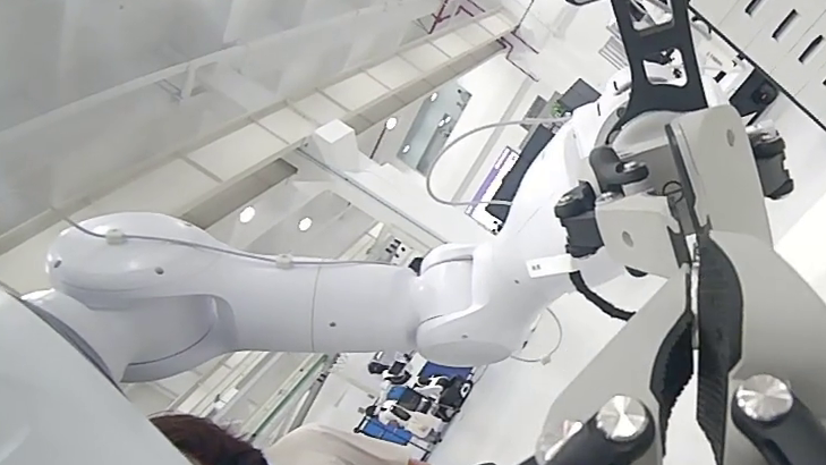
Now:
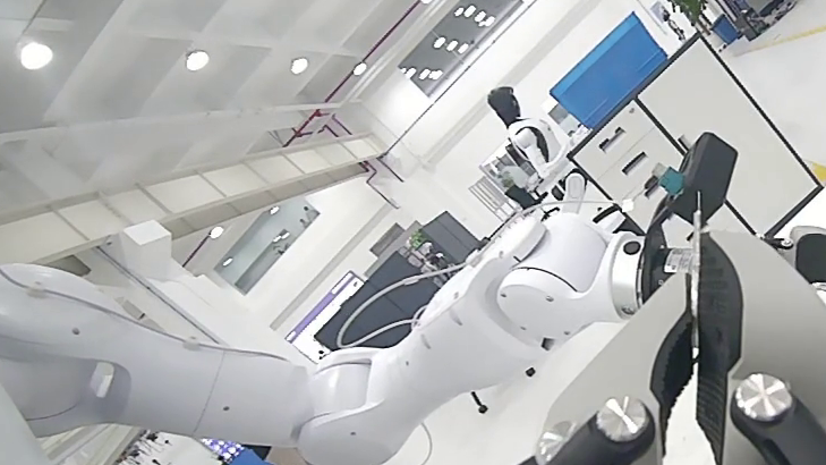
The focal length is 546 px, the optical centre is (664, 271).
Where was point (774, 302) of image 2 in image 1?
moved
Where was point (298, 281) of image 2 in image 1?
[462, 165]
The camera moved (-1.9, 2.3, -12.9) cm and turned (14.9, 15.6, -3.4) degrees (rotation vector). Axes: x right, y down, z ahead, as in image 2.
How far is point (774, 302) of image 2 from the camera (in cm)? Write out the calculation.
Same point in image 1: it moved, so can't triangulate
Depth by eye ≈ 10.9 cm
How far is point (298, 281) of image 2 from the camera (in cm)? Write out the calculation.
Same point in image 1: (462, 165)
Lens distortion: too large to triangulate
Depth by eye ≈ 621.9 cm
